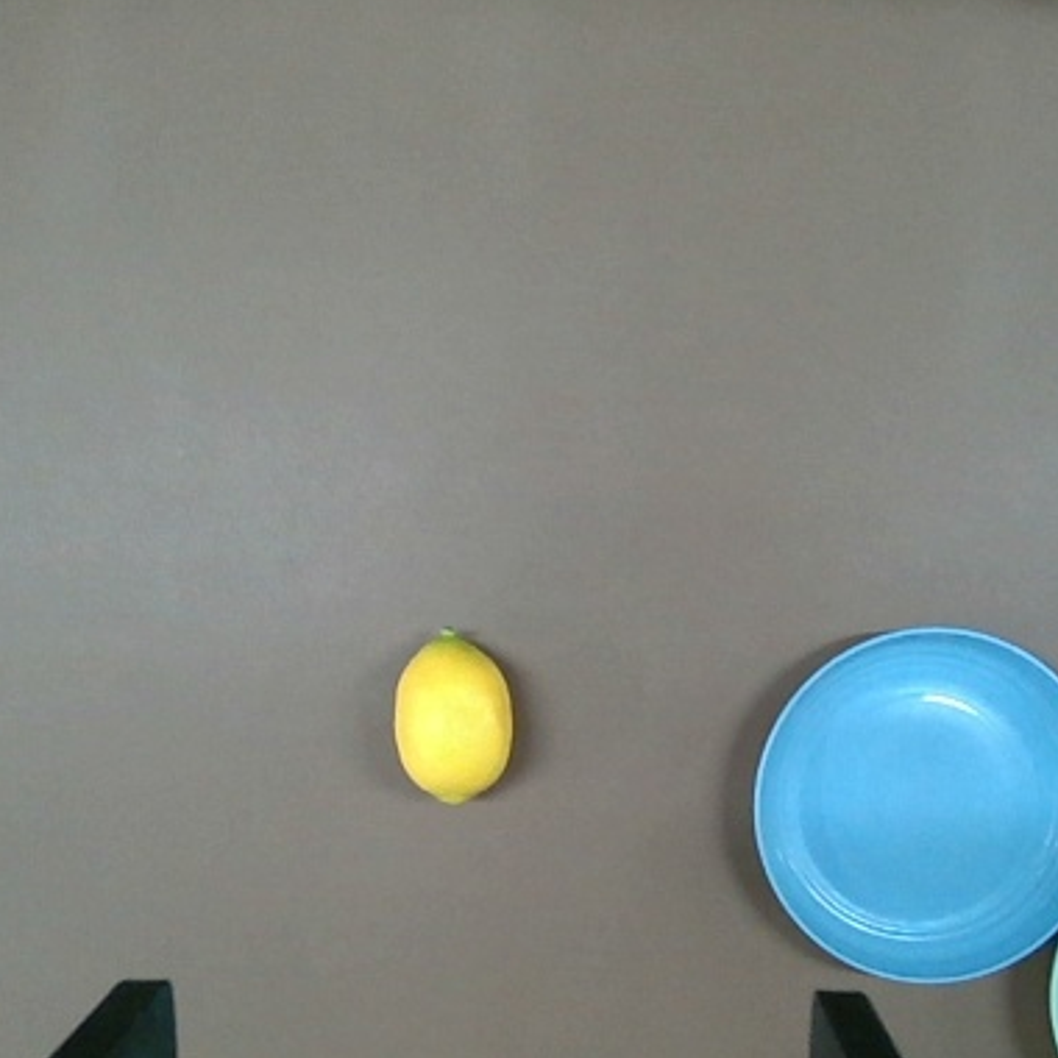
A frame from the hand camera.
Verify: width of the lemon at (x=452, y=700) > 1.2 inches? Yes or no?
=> yes
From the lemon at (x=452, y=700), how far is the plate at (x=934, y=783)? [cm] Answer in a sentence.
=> The distance from the lemon at (x=452, y=700) to the plate at (x=934, y=783) is 27.8 centimeters.
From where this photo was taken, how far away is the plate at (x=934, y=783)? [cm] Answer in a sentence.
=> The plate at (x=934, y=783) has a depth from the camera of 61.2 centimeters.
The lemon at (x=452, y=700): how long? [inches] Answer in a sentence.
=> The actual length of the lemon at (x=452, y=700) is close to 3.6 inches.
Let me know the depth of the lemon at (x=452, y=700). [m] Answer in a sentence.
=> From the viewpoint of this photo, the lemon at (x=452, y=700) is 0.556 meters away.
